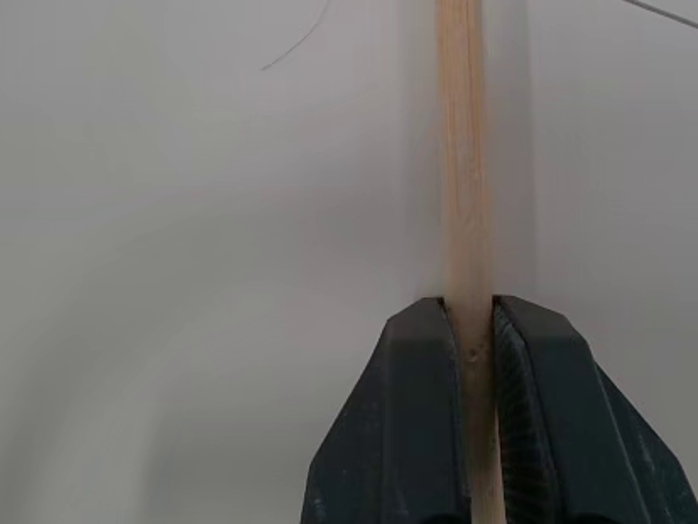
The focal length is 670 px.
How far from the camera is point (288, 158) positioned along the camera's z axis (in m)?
0.106

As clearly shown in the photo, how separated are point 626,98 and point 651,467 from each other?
6.9 cm

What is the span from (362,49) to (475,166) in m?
0.029

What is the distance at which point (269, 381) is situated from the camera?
0.329 feet

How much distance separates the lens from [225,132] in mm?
108

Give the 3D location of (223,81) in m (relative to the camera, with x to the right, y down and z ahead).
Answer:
(-0.020, -0.029, 0.109)

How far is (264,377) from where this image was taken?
0.330 ft

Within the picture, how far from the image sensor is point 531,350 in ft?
0.242

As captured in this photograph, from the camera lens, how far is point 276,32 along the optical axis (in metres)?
0.111

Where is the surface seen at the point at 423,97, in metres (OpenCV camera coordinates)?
(0.012, -0.027, 0.108)

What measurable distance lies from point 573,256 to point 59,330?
0.261 ft

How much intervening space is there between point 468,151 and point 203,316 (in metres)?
0.047

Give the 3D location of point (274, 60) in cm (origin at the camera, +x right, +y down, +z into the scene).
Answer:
(-1.2, -3.3, 11.0)

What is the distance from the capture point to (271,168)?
106 mm

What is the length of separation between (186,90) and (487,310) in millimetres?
59

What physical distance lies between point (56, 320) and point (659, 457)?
0.086 m

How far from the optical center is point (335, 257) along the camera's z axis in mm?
103

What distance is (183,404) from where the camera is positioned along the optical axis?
0.101 meters
